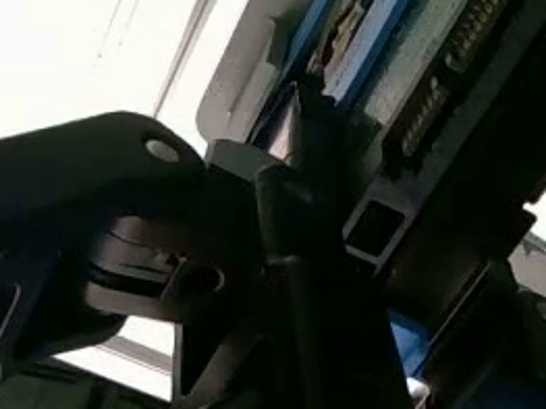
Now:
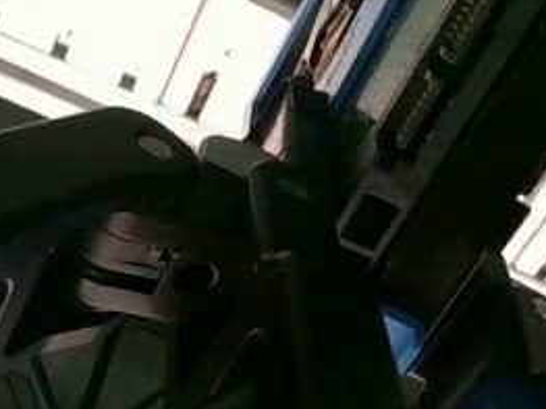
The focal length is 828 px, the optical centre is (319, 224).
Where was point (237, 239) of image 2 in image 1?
moved
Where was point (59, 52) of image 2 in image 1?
out of view
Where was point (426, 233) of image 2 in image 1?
moved
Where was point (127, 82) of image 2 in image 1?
hidden
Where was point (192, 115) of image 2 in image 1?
hidden
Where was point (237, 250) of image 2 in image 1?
moved
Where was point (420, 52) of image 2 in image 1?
moved
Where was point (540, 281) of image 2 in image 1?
out of view
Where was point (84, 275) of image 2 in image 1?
on the gripper
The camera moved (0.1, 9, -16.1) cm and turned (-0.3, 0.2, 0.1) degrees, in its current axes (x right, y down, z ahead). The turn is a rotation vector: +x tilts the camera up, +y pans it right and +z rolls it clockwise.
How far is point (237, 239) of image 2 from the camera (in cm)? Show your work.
In image 1: it moved, so can't triangulate
Depth ≈ 11.5 cm
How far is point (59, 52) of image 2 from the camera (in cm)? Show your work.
In image 1: out of view, so can't triangulate
Depth ≈ 45.9 cm
